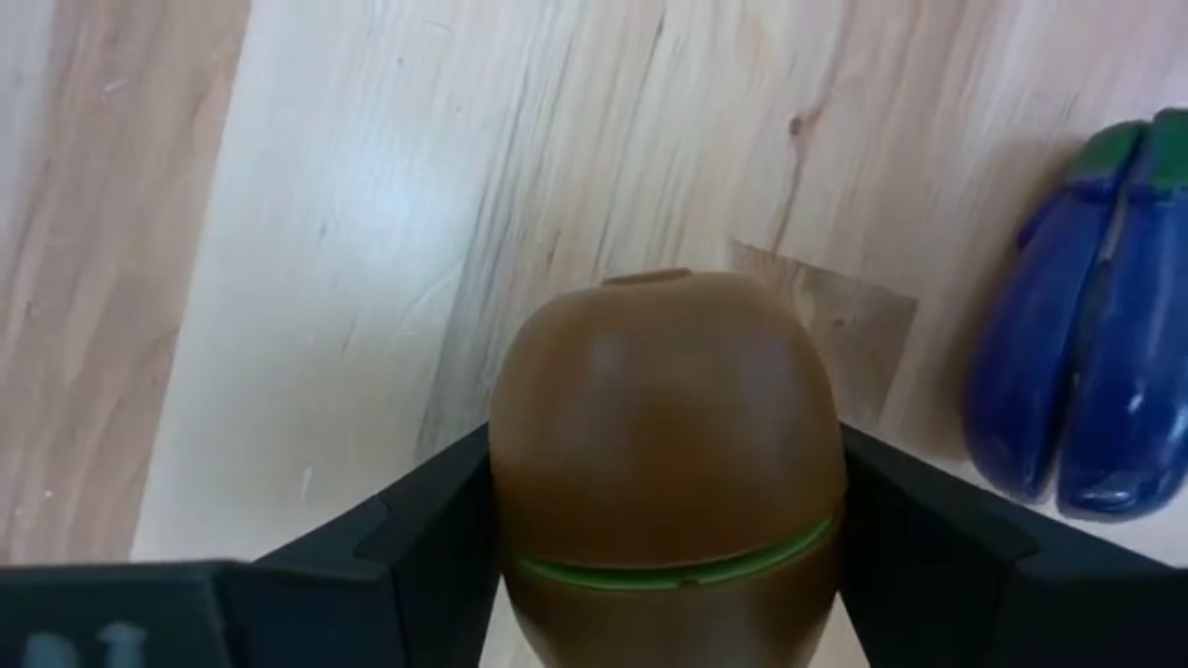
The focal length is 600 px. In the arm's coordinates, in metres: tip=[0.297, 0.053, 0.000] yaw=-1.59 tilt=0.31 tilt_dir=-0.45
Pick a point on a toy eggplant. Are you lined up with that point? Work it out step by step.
Toy eggplant: at (1073, 401)
Where the gripper would land: (655, 445)
Error right in the picture ≈ 0.066 m
Error up in the picture ≈ 0.010 m
Picture right, in the arm's axes = (cos(yaw), sin(yaw)) = (cos(-1.59), sin(-1.59)) = (-0.019, -1.000)
Picture up, in the arm's axes = (-sin(yaw), cos(yaw)) = (1.000, -0.019)
Move = error right × picture right + error up × picture up = 0.066 × (-0.019, -1.000) + 0.010 × (1.000, -0.019) = (0.009, -0.066) m
Target = tip + move = (0.297, 0.053) + (0.009, -0.066) = (0.306, -0.013) m
Length of the move = √(0.009² + (-0.066)²) = 0.067 m
Lined up (within 0.02 m)? 0.067 ≥ 0.02, so no
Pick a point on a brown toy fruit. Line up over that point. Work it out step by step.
Brown toy fruit: at (671, 464)
Where the gripper would land: (655, 445)
Error right in the picture ≈ -0.005 m (as if seen from straight overhead; perspective puts the point's pixel right of the landing spot)
Error up in the picture ≈ 0.007 m (as if seen from straight overhead; perspective puts the point's pixel below the landing spot)
Picture right, in the arm's axes = (cos(yaw), sin(yaw)) = (cos(-1.59), sin(-1.59)) = (-0.019, -1.000)
Picture up, in the arm's axes = (-sin(yaw), cos(yaw)) = (1.000, -0.019)
Move = error right × picture right + error up × picture up = -0.005 × (-0.019, -1.000) + 0.007 × (1.000, -0.019) = (0.007, 0.005) m
Target = tip + move = (0.297, 0.053) + (0.007, 0.005) = (0.304, 0.058) m
Length of the move = √(0.007² + 0.005²) = 0.009 m
Already lined up (within 0.02 m)? 0.009 < 0.02, so yes
